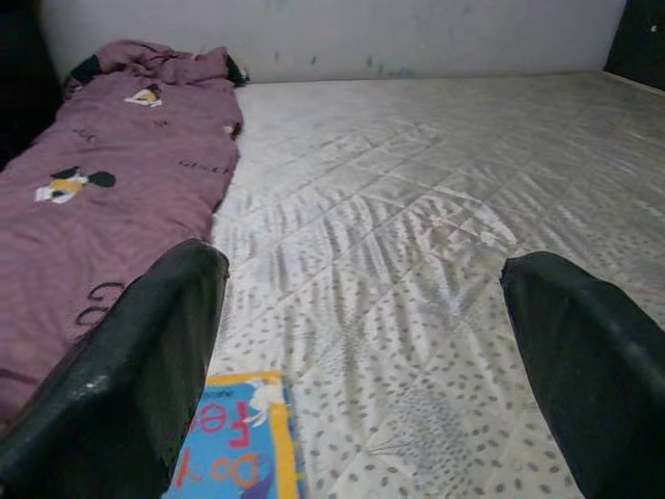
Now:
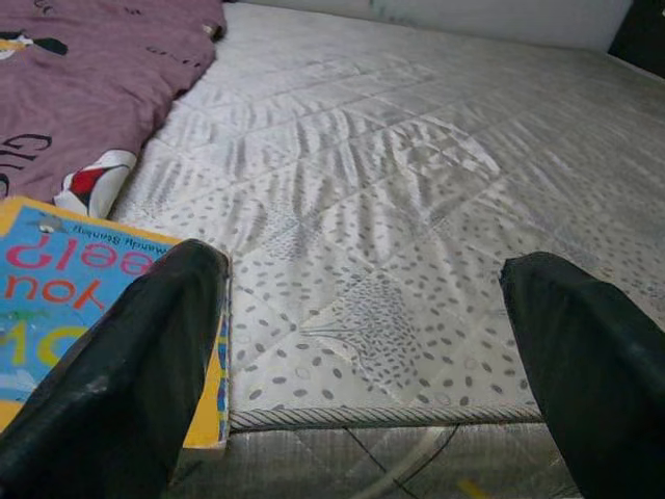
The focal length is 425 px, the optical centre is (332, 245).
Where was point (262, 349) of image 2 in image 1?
[336, 475]
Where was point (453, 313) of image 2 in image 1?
[494, 412]
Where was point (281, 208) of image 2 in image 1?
[326, 319]
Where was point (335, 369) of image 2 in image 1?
[400, 488]
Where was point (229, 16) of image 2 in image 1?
[242, 103]
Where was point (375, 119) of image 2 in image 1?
[393, 200]
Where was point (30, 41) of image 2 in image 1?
[85, 178]
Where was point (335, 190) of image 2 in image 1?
[370, 291]
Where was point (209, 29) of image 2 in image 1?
[229, 129]
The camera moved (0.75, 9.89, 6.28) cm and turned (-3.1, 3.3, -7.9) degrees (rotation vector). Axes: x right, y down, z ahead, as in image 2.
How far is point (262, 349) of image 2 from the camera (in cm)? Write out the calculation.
Match in image 1: (336, 475)
Lens distortion: small
Corrected for the turn = (336, 475) rotated by (3.1, -3.3, 7.9) degrees = (282, 444)
Shift in y = 444 - 349 = 95 px
Pixels from centre = 444 - 245 = 199 px
Depth = (focal length * move down - pixels from centre * move ahead) / shift = (425 * 9.89 - 199 * 6.28) / 95 = (4203.25 - 1249.72) / 95 = 2953.53 / 95 = 31.1 cm
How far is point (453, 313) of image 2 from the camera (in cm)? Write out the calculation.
Match in image 1: (494, 412)
Lens distortion: small
Corrected for the turn = (494, 412) rotated by (3.1, -3.3, 7.9) degrees = (442, 401)
Shift in y = 401 - 313 = 88 px
Pixels from centre = 401 - 245 = 156 px
Depth = (focal length * move down - pixels from centre * move ahead) / shift = (425 * 9.89 - 156 * 6.28) / 88 = (4203.25 - 979.68) / 88 = 3223.57 / 88 = 36.6 cm
